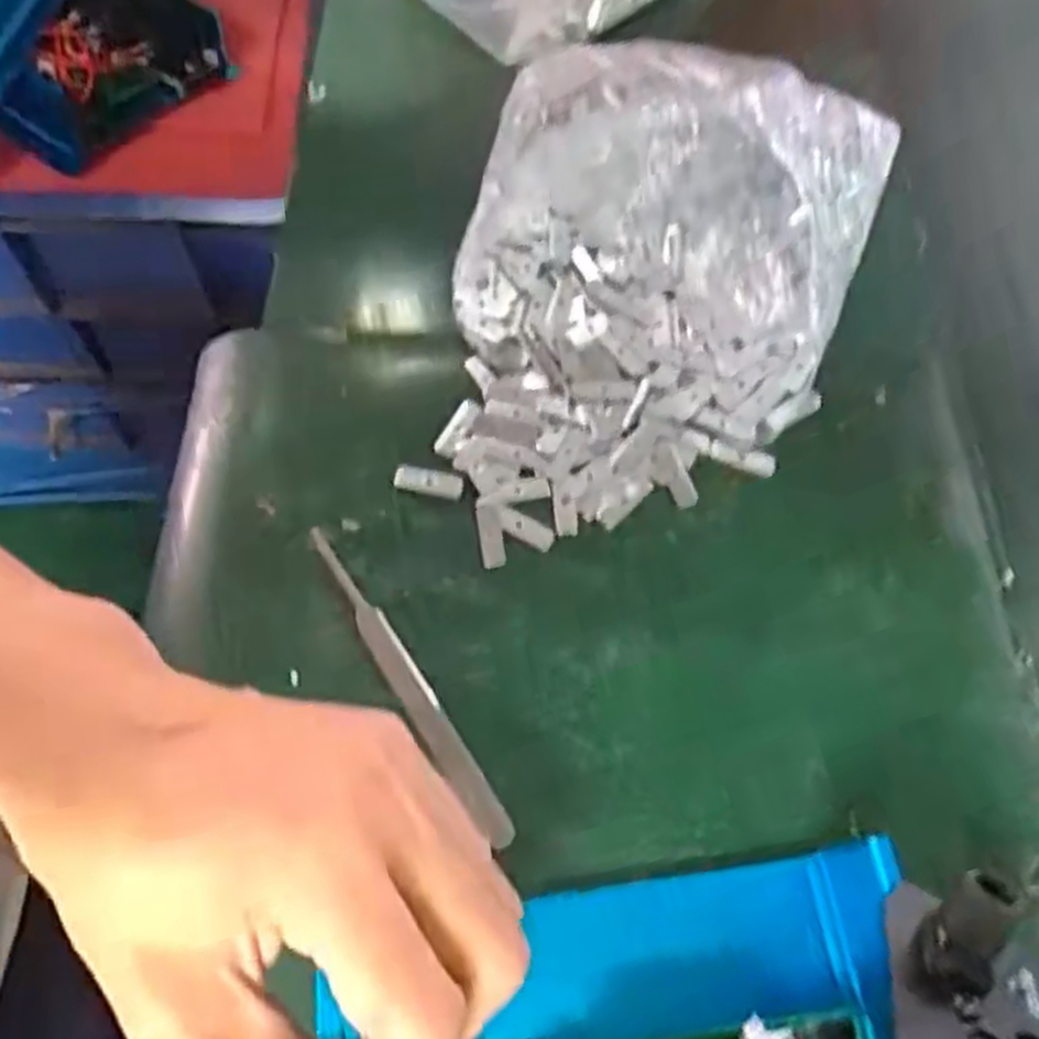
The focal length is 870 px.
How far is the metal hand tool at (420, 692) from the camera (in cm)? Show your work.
Opposite edges: (312, 527), (507, 847)
Actual size parallel to the image plane ≈ 12.3 cm
Apparent size = √((507 - 312)² + (847 - 527)²) = 375 px
Depth = focal length × actual size / apparent size = 870 × 12.3 / 375 = 28.5 cm
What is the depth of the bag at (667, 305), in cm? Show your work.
Opposite edges: (651, 39), (489, 569)
Actual size parallel to the image plane ≈ 22.0 cm
Apparent size = √((651 - 489)² + (569 - 39)²) = 554 px
Depth = focal length × actual size / apparent size = 870 × 22.0 / 554 = 34.5 cm
